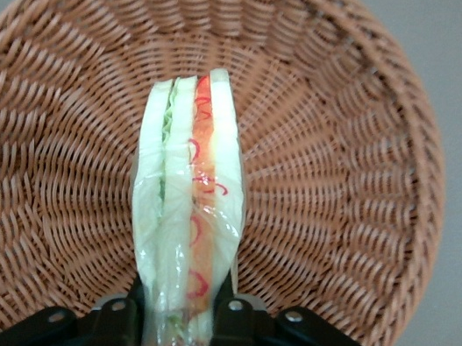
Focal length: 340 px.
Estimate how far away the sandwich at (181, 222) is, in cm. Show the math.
Real size ≈ 4.5 cm
Endpoints: (132, 222), (243, 222)
Size in the image = 243 − 132 = 111 px
Depth = focal length × real size ÷ size in the image = 340 × 4.5 ÷ 111 = 13.8 cm
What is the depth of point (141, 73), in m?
0.22
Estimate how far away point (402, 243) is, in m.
0.20
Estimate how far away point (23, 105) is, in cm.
21.2
